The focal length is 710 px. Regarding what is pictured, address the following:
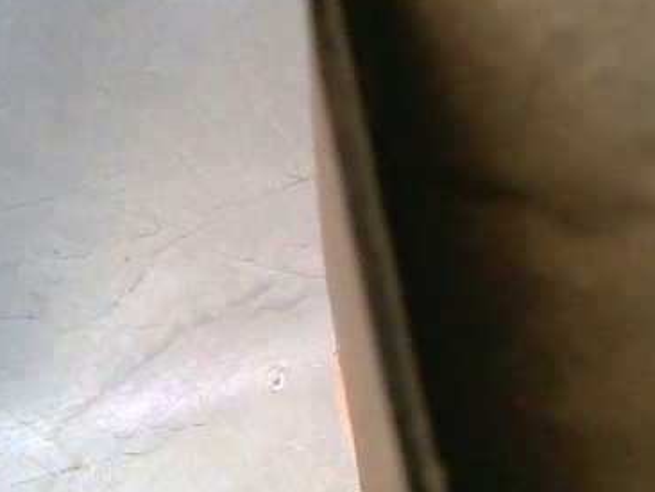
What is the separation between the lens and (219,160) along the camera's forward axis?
28.2 cm

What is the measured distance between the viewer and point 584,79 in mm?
229

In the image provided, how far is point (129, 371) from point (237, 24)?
143mm

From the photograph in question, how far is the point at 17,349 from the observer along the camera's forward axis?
0.270 metres

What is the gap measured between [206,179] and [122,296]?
56mm

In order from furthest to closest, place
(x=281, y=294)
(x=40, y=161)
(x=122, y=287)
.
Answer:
(x=281, y=294) → (x=122, y=287) → (x=40, y=161)

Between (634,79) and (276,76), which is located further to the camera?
(276,76)

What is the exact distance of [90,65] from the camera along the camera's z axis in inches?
10.04

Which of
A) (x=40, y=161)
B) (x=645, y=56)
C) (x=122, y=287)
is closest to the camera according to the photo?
(x=645, y=56)

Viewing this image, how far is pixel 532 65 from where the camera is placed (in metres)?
0.234

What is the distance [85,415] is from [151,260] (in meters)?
0.068

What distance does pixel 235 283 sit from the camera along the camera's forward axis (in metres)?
0.299

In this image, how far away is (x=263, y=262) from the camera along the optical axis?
30.1 centimetres

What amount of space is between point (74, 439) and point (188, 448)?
4.7cm

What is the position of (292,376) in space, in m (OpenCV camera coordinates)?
(-0.015, 0.060, 0.323)

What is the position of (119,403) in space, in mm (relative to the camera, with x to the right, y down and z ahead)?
(-84, 64, 292)

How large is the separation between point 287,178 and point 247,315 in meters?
0.061

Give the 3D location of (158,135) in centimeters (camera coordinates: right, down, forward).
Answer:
(-6.2, -4.1, 27.1)

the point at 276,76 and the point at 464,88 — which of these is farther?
the point at 276,76

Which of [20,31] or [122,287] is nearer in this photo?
[20,31]

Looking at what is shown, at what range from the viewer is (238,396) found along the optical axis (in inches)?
12.35

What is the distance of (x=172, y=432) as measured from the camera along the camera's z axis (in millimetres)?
305

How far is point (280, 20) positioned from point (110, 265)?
4.50 inches
